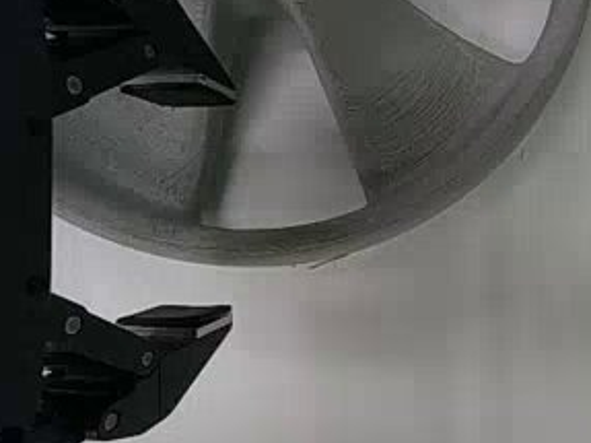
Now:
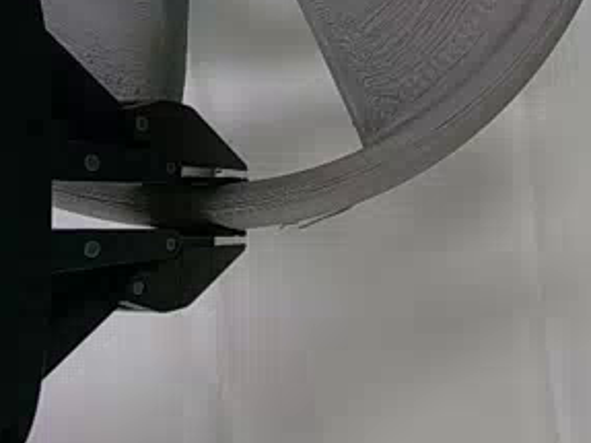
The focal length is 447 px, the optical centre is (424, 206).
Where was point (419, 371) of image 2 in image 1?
out of view
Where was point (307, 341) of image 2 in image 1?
out of view
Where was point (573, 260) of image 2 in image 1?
out of view
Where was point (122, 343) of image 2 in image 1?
[371, 416]
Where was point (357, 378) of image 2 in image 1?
out of view
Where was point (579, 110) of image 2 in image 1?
out of view
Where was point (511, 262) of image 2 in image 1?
out of view
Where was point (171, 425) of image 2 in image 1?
out of view
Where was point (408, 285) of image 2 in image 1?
out of view
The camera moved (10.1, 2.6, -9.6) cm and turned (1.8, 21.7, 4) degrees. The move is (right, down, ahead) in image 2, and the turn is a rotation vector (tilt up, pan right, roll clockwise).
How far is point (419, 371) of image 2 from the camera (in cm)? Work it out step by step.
In image 1: out of view, so can't triangulate
Depth by eye ~ 36.9 cm
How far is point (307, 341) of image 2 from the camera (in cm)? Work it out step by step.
In image 1: out of view, so can't triangulate
Depth by eye ~ 33.5 cm
